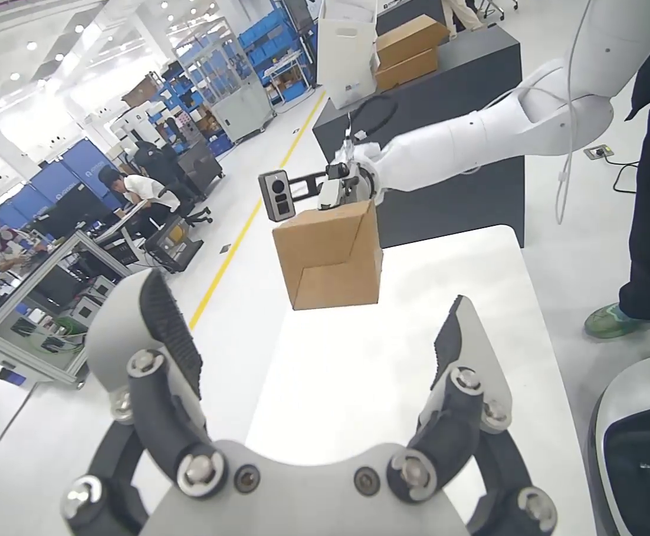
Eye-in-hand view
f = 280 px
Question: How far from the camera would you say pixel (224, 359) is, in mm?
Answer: Around 1776 mm.

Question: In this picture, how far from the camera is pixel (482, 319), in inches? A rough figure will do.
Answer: The depth is 22 in.

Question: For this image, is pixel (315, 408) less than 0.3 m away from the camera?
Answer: No.

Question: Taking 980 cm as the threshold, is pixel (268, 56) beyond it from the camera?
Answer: No.

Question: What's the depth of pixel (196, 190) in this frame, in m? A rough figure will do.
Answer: It's 4.18 m away.

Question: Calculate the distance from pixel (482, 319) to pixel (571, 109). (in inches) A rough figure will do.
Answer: Close to 14 in.

